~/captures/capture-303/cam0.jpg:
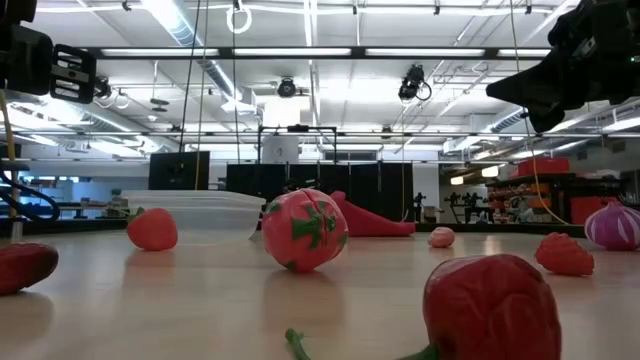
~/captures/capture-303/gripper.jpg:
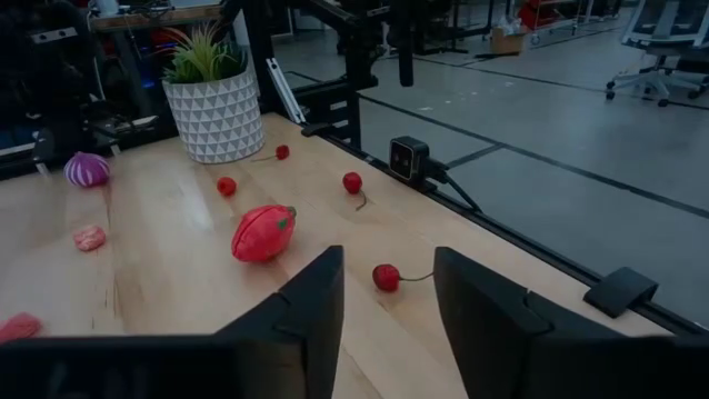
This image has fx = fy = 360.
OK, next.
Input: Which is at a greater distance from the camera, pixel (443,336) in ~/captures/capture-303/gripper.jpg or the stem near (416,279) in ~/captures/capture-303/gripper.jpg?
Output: My answer is the stem near (416,279) in ~/captures/capture-303/gripper.jpg.
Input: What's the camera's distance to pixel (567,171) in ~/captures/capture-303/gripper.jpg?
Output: I'd estimate 2.06m.
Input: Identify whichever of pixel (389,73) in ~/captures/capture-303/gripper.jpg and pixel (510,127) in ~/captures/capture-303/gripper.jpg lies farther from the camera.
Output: Pixel (389,73) in ~/captures/capture-303/gripper.jpg.
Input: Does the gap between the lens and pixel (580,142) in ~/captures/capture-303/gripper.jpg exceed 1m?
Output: yes
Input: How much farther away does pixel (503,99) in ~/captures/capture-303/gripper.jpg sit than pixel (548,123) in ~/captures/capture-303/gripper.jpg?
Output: Around 0.56m, I think.
